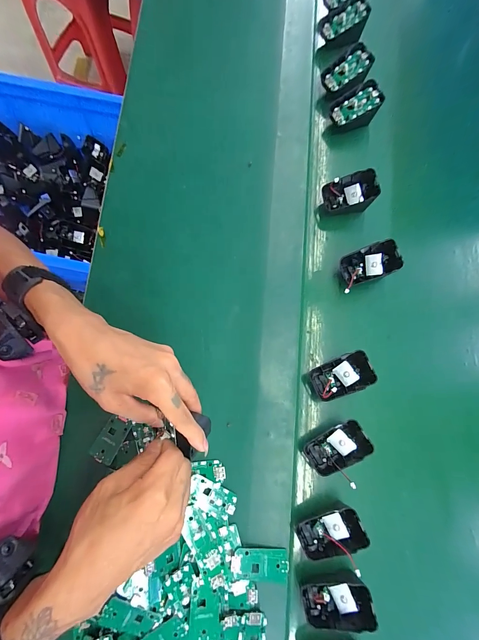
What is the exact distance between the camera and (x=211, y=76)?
51.5 cm

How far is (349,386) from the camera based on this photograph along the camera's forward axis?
13.51 inches

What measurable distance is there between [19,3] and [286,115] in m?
2.023

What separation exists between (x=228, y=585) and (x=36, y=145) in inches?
36.89

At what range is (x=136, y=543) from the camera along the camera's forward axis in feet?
0.628

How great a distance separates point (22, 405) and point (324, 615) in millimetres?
383

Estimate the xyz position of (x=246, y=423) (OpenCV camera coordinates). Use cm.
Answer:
(0.8, 13.2, 33.2)

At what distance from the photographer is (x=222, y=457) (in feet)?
1.050

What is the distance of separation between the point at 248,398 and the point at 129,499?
17.7cm

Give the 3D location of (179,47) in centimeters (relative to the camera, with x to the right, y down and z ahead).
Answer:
(-10.1, -43.4, 52.4)

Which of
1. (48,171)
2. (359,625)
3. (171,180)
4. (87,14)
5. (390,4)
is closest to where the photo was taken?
(359,625)

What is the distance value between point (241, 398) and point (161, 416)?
0.363 ft

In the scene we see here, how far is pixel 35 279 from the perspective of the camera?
26.4 cm

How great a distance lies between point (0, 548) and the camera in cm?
20.2

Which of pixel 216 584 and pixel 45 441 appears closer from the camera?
pixel 216 584

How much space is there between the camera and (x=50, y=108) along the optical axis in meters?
0.668

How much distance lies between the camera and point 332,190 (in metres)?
0.432

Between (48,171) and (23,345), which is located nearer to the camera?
(23,345)

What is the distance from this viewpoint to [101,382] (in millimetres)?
226

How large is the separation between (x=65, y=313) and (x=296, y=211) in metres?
0.335

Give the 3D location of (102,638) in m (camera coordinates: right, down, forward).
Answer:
(-0.143, 0.335, 0.244)

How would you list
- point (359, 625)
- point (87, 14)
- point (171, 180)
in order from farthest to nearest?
1. point (87, 14)
2. point (171, 180)
3. point (359, 625)

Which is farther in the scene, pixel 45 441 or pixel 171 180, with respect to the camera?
pixel 171 180
